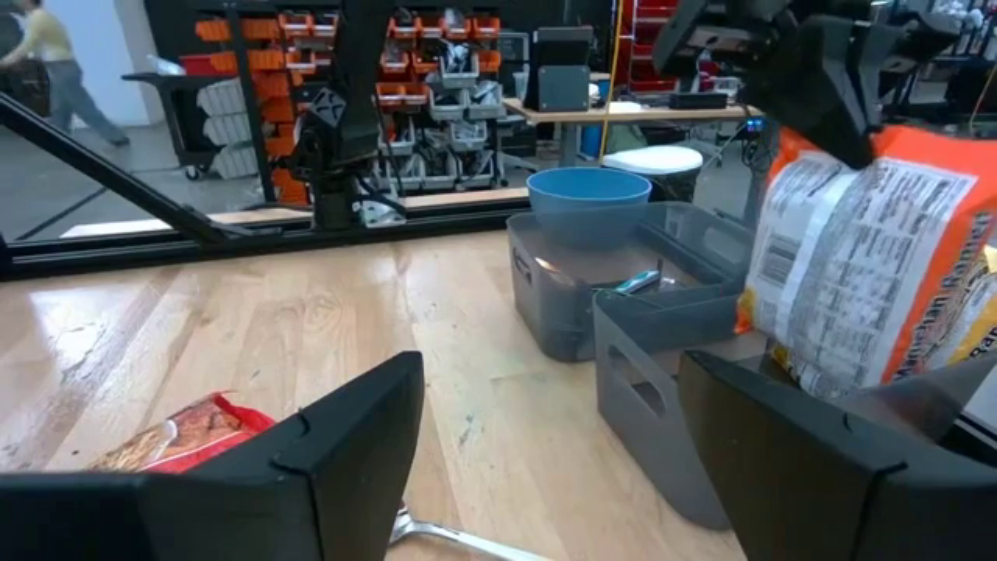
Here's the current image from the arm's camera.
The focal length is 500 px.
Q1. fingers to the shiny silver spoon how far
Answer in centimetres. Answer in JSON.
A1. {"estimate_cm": 19.4}

